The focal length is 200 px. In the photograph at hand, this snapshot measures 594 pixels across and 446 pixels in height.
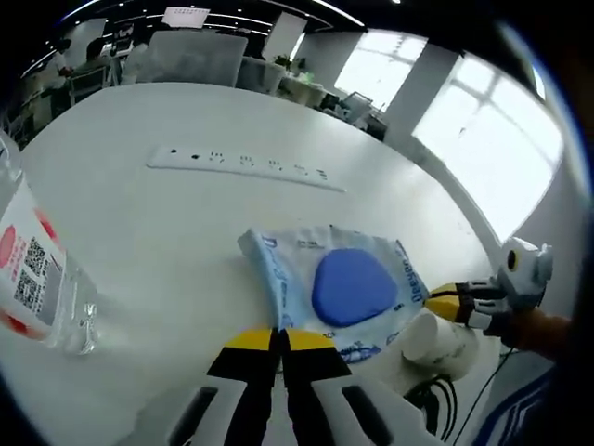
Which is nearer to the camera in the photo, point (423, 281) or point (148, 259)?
point (148, 259)

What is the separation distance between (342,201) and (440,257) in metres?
0.233

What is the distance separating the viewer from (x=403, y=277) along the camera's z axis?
0.202 metres

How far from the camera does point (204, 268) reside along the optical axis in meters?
0.147

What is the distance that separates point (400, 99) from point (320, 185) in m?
3.178

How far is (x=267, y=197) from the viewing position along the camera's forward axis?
8.75 inches

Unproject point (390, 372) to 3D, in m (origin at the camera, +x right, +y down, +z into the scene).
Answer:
(0.097, 0.129, 0.136)

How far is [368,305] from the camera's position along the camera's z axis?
15.6 cm

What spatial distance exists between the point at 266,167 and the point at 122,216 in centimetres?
19.3

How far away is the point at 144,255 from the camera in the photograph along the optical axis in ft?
0.431

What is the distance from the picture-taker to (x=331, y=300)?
144 mm

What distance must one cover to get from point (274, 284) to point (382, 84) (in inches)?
149.88

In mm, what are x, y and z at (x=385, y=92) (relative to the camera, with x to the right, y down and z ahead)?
(1626, -2395, 2326)

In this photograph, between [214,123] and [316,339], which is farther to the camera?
[214,123]

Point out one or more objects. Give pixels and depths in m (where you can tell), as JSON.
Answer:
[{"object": "long white power strip", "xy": [246, 168], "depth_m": 0.243}, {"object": "round white table", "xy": [168, 242], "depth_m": 0.147}, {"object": "white paper cup", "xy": [441, 343], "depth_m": 0.122}, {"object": "printed code", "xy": [29, 293]}]

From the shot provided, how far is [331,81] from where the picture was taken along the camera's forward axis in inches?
128.20

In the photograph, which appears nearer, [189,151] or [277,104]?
[189,151]

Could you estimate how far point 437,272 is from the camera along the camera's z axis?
0.259 meters
